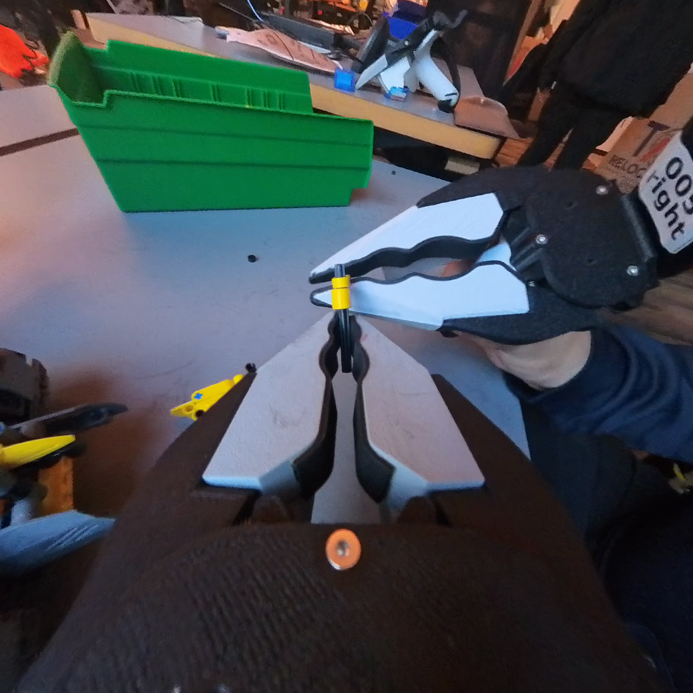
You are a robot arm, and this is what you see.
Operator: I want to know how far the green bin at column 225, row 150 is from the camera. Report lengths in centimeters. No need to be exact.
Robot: ~29cm.
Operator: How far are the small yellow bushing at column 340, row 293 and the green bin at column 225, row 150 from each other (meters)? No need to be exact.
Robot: ~0.27m.
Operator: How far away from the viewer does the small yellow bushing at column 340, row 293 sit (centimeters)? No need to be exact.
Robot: ~12cm.
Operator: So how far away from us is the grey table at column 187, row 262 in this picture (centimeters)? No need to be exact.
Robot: ~27cm.
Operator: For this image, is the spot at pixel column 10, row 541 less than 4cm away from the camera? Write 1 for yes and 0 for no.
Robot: 0
